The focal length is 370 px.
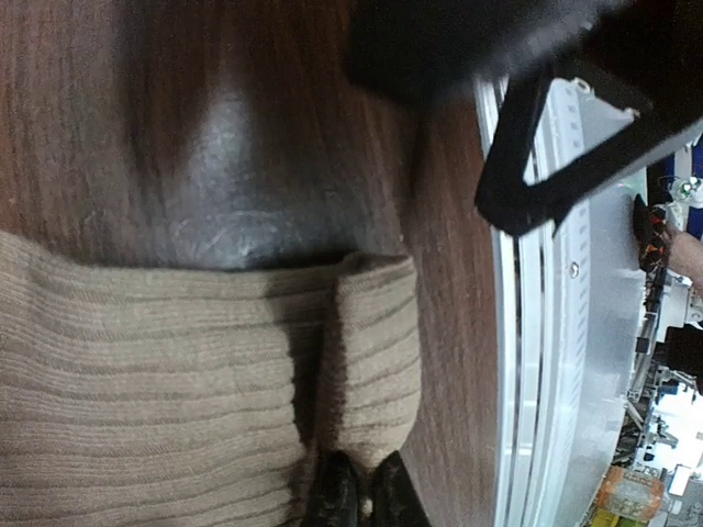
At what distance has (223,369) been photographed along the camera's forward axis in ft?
0.237

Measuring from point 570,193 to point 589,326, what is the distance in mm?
219

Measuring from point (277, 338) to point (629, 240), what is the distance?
1.442ft

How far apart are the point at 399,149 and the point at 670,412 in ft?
12.454

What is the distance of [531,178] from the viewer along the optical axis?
6.22 inches

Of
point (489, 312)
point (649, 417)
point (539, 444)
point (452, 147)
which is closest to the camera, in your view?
point (452, 147)

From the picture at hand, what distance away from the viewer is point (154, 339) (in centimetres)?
6.3

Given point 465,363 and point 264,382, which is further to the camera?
point 465,363

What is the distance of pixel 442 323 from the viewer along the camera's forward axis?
123mm

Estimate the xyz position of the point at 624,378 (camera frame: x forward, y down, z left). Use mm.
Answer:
(485, 170, -431)

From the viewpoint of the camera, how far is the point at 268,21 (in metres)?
0.070

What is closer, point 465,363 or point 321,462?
point 321,462

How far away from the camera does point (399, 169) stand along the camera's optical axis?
10.2 cm

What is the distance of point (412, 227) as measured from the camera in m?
0.108

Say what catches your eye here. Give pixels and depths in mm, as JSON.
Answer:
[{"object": "tan sock", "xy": [154, 373], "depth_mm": 63}]

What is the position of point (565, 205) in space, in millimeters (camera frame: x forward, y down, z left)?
(83, -17, -52)

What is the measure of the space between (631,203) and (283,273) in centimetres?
44.3

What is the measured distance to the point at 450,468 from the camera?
142 millimetres
